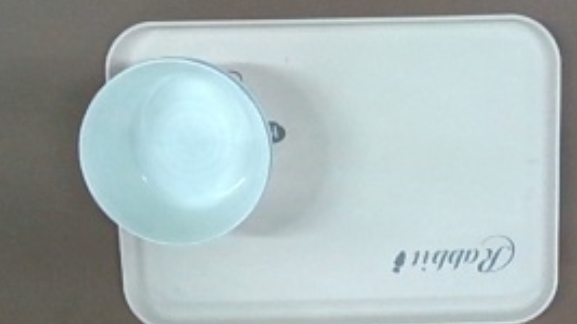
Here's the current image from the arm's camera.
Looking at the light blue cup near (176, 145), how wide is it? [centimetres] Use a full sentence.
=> The light blue cup near (176, 145) measures 12.0 centimeters across.
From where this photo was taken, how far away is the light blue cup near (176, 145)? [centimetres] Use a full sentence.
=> The camera's distance to the light blue cup near (176, 145) comes out to 56.4 centimeters.
